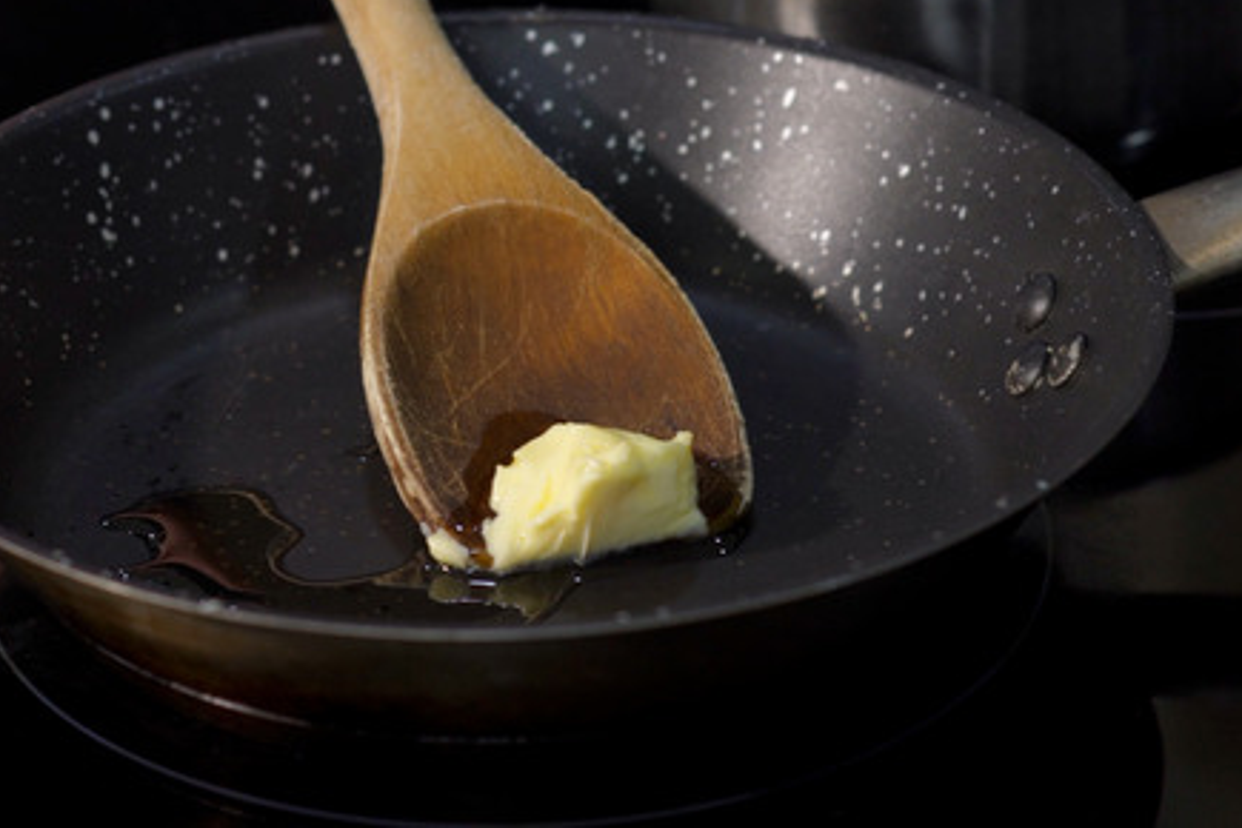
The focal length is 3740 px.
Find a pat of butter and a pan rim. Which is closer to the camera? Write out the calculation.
Pat of butter: at (583, 498), depth ≈ 67.9 cm
Pan rim: at (401, 626), depth ≈ 60.9 cm
Depths: 60.9 < 67.9
Closer: pan rim
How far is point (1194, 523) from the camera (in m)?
0.72
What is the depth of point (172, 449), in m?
0.74
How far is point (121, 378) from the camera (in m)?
0.76
